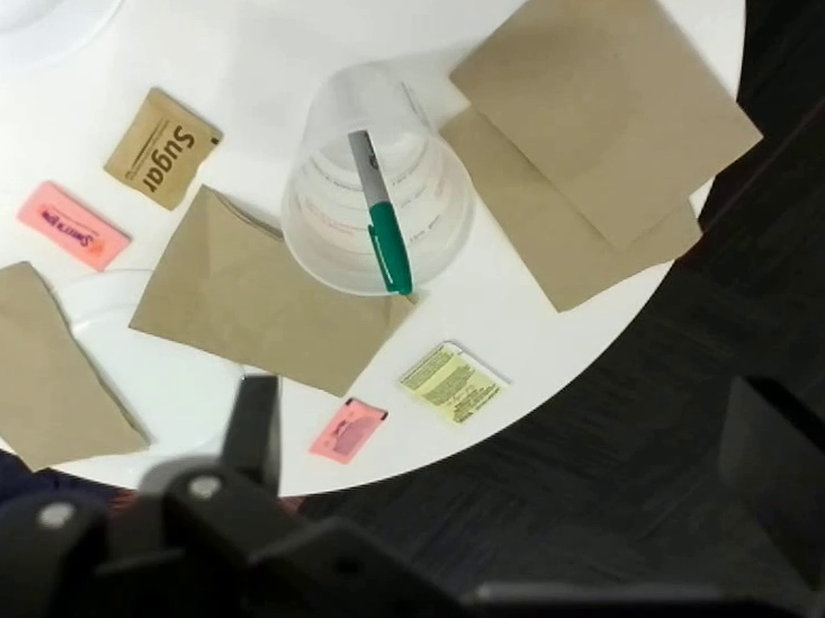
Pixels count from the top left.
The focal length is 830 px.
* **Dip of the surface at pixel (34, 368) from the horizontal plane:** 7 degrees
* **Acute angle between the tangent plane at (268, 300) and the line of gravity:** 88 degrees
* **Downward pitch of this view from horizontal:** 53 degrees
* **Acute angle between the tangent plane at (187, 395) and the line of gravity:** 87 degrees
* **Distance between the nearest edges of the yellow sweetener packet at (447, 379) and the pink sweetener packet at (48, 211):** 0.217m
